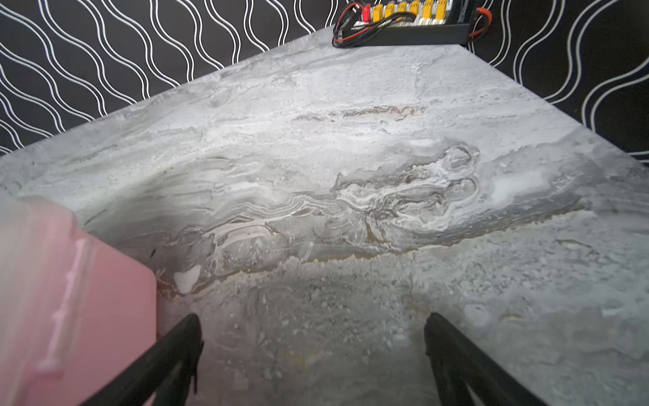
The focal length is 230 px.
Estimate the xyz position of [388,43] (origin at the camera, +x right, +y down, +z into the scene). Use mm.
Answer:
(91, -178, 278)

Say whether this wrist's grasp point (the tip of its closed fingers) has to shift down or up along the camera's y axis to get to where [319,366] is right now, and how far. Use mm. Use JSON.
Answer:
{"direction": "down", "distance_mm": 27}

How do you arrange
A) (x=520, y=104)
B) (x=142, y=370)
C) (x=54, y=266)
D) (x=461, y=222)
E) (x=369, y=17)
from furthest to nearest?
(x=369, y=17) > (x=520, y=104) > (x=461, y=222) > (x=54, y=266) > (x=142, y=370)

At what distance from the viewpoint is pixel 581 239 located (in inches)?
4.67

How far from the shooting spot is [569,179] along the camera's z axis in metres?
0.138

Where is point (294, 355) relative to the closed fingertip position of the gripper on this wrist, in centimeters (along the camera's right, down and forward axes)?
(-1.1, 2.6, 2.4)

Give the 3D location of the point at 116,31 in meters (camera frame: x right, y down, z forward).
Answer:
(-0.293, -0.230, 0.334)

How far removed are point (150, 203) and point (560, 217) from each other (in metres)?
0.307

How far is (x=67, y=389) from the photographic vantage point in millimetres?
85

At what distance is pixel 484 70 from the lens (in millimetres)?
215

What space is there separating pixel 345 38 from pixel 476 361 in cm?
32.3

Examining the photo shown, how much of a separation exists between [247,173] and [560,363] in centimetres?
21.7

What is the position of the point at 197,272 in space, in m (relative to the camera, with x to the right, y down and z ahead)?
(-0.083, 0.048, 0.161)

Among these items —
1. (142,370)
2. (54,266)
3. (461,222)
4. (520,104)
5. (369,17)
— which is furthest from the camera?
(369,17)

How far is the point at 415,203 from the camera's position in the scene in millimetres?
152

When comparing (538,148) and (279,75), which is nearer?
(538,148)

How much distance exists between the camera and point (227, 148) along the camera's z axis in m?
0.236

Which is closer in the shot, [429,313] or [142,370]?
[142,370]

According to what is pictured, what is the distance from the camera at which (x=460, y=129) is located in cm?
18.0

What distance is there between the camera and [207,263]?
0.164m

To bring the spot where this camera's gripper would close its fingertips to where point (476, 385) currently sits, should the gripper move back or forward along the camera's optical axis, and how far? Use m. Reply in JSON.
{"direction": "back", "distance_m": 0.028}

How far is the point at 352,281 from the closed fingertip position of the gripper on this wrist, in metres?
0.044

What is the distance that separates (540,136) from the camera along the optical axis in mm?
160

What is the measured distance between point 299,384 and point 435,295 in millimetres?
81

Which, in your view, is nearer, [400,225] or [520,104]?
[400,225]

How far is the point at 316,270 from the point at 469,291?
3.26 inches

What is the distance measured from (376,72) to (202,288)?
257mm
